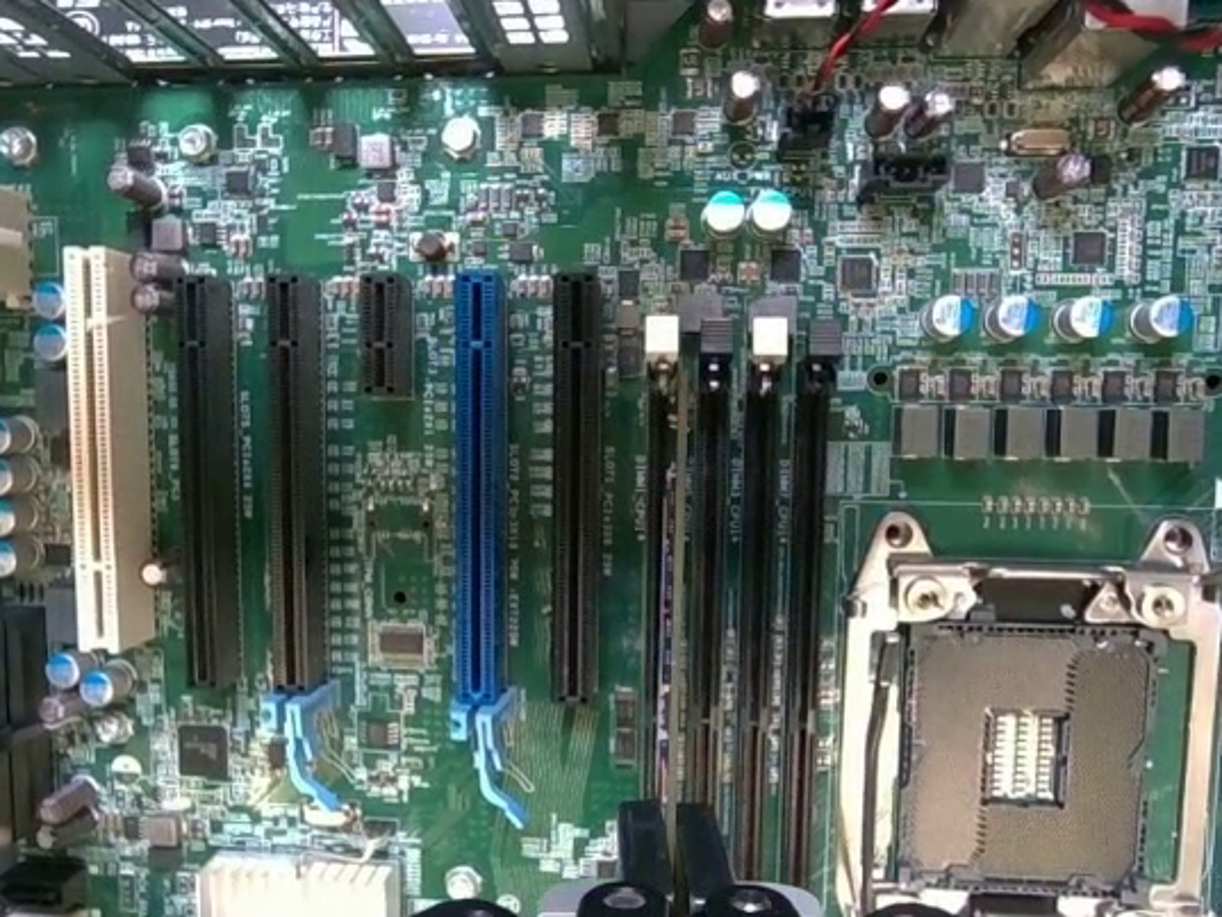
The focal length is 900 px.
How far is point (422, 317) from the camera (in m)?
0.195
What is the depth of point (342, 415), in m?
0.198
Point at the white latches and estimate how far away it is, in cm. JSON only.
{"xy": [661, 340], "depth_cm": 17.2}
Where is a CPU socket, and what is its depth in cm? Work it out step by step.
Location: (1020, 731)
Edge pixels: (840, 742), (1215, 764)
Apparent size = √((1215 - 840)² + (764 - 742)²) = 376 px
True size ≈ 7.9 cm
Distance = focal length × true size / apparent size = 900 × 7.9 / 376 = 18.9 cm
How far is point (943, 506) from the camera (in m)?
0.188
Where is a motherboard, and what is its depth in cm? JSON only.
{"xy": [392, 549], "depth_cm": 20.0}
